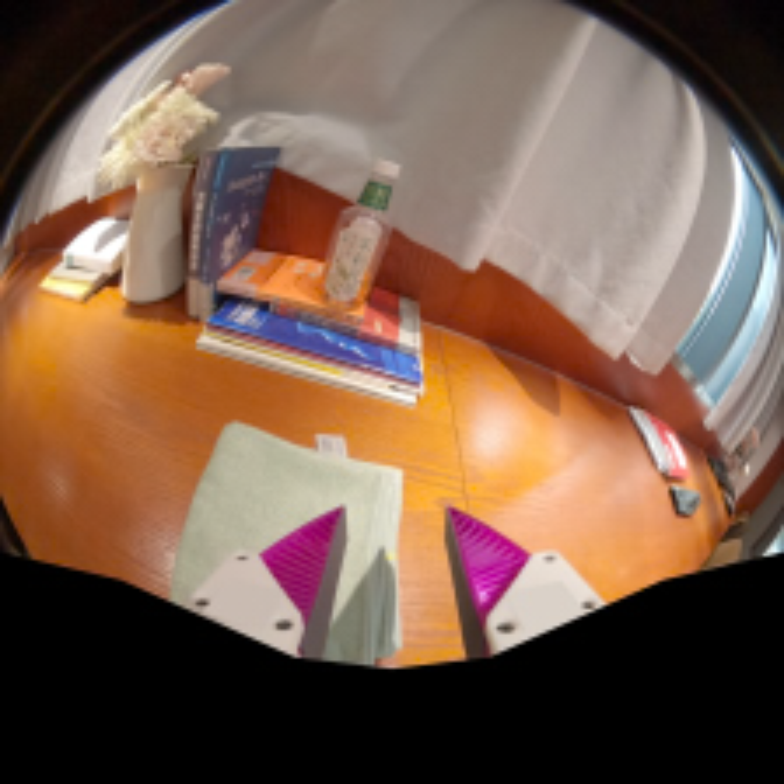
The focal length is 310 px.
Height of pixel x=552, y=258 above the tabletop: 22.4 cm
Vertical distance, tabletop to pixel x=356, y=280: 10.6 cm
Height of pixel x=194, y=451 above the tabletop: 0.0 cm
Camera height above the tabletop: 26.3 cm
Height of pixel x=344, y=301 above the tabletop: 7.2 cm
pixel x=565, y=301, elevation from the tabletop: 17.7 cm
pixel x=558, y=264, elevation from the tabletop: 22.1 cm
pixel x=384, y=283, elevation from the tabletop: 4.7 cm
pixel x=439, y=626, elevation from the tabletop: 0.0 cm
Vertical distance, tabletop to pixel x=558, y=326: 10.3 cm
